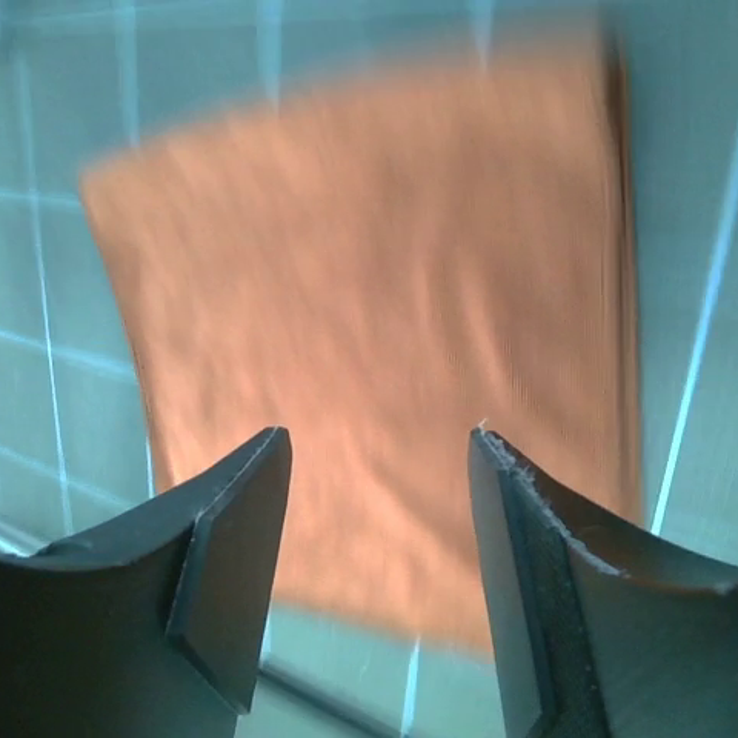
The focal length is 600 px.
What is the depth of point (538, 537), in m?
0.089
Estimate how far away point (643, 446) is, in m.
0.247
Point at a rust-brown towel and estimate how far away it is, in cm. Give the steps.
Pixel: (377, 268)
Opposite edges: (334, 82), (479, 651)
Apparent size = √((479 - 334)² + (651 - 82)²) = 587 px
True size ≈ 29.1 cm
Depth = focal length × true size / apparent size = 600 × 29.1 / 587 = 29.7 cm
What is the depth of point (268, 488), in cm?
12.3
